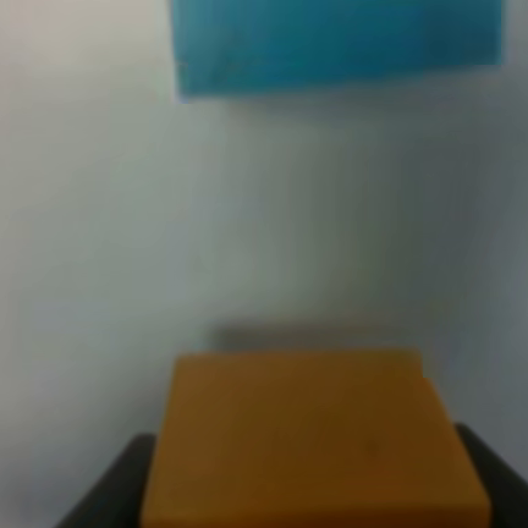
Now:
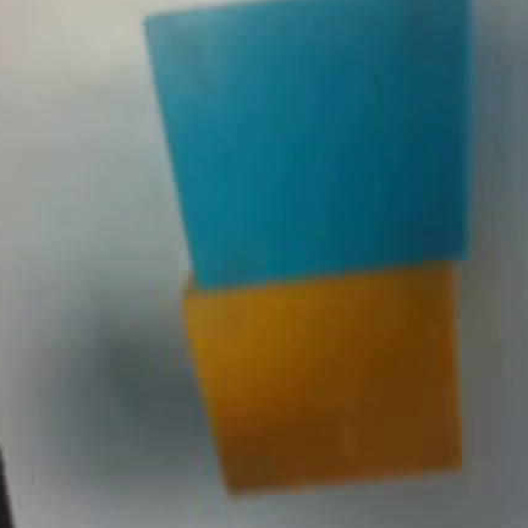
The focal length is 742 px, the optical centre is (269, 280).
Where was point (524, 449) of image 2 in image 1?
[527, 383]
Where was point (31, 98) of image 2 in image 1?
out of view
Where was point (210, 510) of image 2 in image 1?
hidden
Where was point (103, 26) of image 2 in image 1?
out of view
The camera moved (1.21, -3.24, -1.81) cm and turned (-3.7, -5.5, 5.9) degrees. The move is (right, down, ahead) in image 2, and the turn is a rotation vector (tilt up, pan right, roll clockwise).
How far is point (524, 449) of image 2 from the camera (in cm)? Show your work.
In image 1: (527, 383)
Lens distortion: small
With the camera's turn undone = (527, 383) rotated by (3.7, 5.5, -5.9) degrees = (615, 306)
Disparity in y = 306 - 449 = -143 px
Pixels from centre = 306 - 280 = 26 px
Depth = (focal length * move down - pixels from centre * move ahead) / disparity = (742 * (-3.24) - 26 * (-1.81)) / (-143) = (-2404.08 - (-47.06)) / (-143) = -2357.02 / (-143) = 16.5 cm
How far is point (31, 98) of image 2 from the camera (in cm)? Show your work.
In image 1: out of view, so can't triangulate
Estimated depth ~ 13.8 cm
